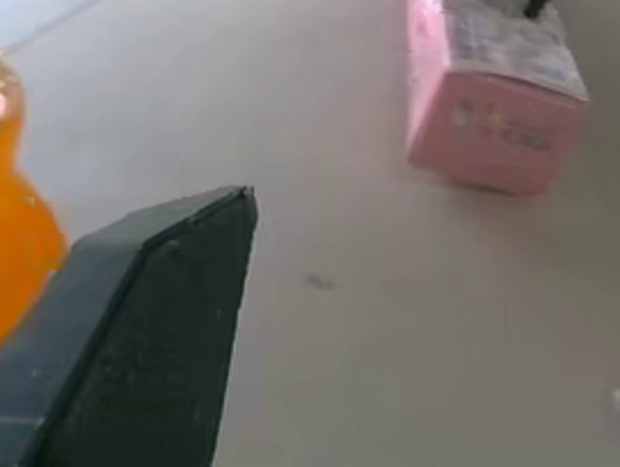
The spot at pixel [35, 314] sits 7.2 cm from the camera.
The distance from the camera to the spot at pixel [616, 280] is 29.0 cm.
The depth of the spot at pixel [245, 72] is 40.0 cm.
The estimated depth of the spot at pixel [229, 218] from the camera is 9.7 cm.
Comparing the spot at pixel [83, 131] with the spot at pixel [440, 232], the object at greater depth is the spot at pixel [83, 131].
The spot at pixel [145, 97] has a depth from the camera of 38.3 cm.
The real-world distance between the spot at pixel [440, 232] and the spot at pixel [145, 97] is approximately 14.4 cm.
